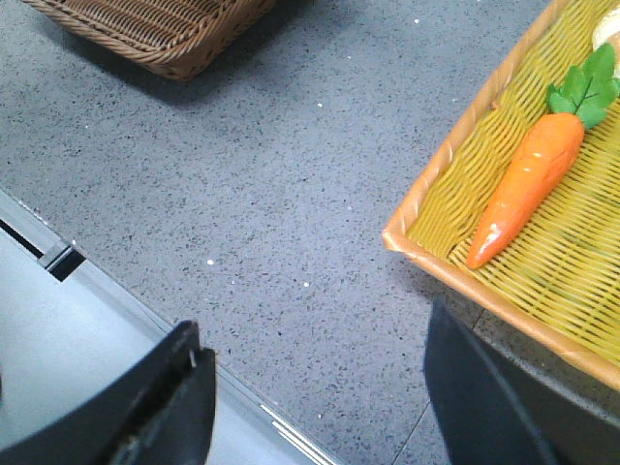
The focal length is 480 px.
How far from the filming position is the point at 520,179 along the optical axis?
13.08 inches

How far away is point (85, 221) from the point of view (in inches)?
14.65

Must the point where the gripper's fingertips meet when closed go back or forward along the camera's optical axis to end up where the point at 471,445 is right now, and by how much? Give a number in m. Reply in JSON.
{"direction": "back", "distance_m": 0.028}

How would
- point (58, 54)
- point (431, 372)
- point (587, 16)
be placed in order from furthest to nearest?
point (58, 54) > point (587, 16) > point (431, 372)

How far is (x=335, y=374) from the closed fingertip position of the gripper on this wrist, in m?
0.20

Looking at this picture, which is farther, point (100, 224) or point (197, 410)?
point (100, 224)

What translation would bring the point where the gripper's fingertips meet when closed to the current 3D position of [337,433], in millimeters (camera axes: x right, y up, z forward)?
(15, -95, 172)

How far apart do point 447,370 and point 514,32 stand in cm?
45.7

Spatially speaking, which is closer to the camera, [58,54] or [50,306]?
[58,54]

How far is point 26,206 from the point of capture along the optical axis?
15.11 inches

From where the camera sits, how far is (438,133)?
404 millimetres

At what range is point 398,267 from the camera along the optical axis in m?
0.34

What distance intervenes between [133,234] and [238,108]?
147mm

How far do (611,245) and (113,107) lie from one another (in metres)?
0.42

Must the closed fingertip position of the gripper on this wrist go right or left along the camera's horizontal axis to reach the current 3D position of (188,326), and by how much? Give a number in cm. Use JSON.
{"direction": "left", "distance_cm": 2.9}

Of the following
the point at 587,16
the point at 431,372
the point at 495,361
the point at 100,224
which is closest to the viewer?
the point at 495,361

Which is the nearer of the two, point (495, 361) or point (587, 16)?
point (495, 361)

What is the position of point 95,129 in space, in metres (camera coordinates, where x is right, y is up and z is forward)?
(-0.185, 0.081, 0.421)

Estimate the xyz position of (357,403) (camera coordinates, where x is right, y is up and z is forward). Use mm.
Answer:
(31, -113, 296)

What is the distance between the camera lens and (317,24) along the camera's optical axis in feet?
1.58

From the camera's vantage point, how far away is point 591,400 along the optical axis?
0.29m

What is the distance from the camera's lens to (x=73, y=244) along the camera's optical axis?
0.36m

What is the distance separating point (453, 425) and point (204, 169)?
32.9 centimetres

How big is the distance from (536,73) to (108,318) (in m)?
1.24

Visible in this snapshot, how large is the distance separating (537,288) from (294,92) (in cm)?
25.8

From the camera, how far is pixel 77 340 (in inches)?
50.41

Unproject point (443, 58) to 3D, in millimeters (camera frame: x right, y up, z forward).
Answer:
(128, 153, 450)
